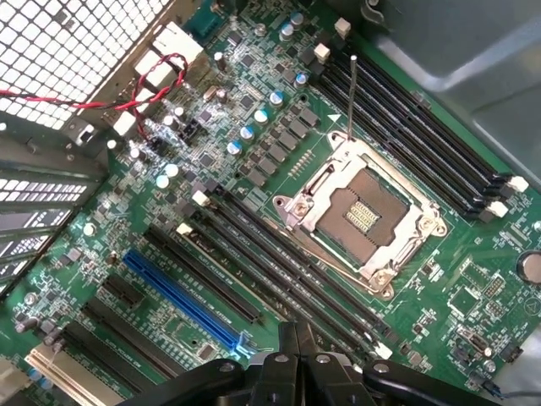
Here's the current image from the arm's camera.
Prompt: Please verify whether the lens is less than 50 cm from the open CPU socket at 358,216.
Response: Yep.

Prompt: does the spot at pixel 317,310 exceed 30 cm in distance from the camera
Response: Nope.

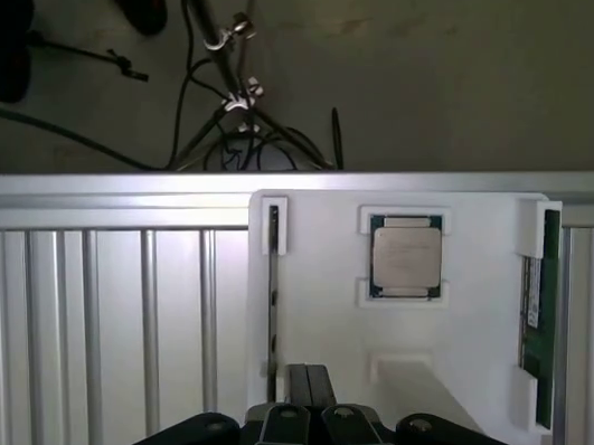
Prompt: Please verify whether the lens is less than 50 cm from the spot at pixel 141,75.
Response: Nope.

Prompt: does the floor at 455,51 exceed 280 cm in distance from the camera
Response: Nope.

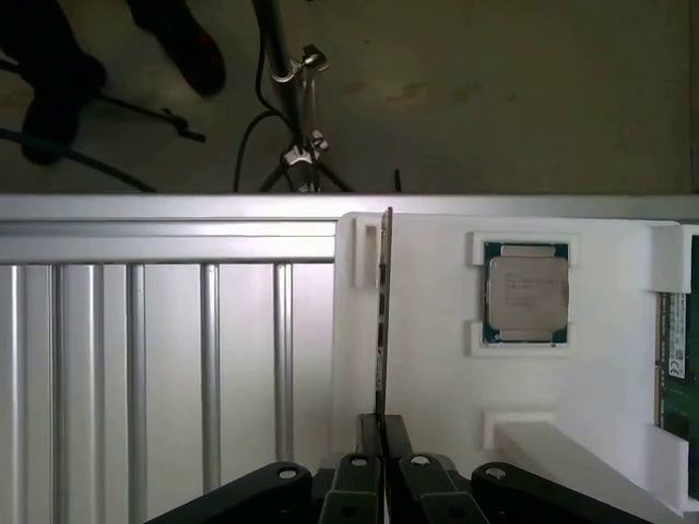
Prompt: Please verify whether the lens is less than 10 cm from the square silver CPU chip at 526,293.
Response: Nope.

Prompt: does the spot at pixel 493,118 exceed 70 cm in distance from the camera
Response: Yep.

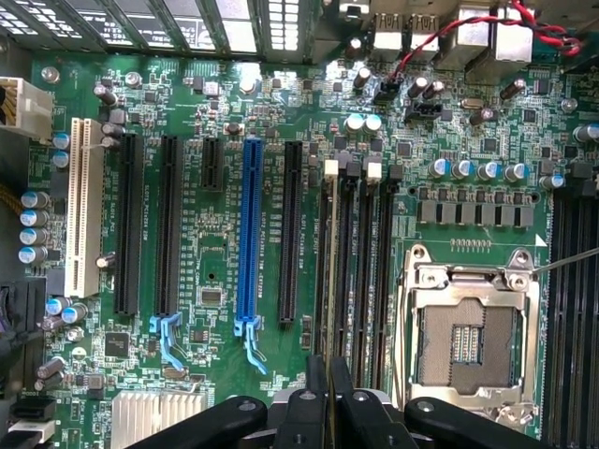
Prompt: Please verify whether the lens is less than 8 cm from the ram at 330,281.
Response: Nope.

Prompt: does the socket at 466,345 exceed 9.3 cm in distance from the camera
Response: Yep.

